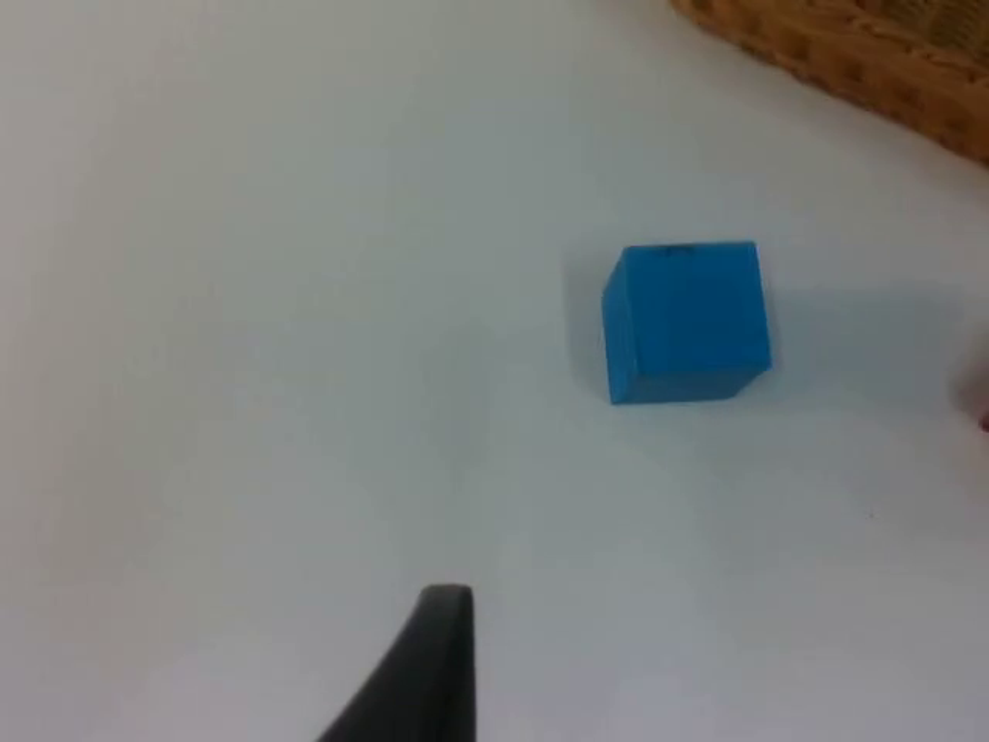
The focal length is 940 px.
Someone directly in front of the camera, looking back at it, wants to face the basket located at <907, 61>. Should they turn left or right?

left

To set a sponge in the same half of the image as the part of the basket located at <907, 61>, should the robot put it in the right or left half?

right

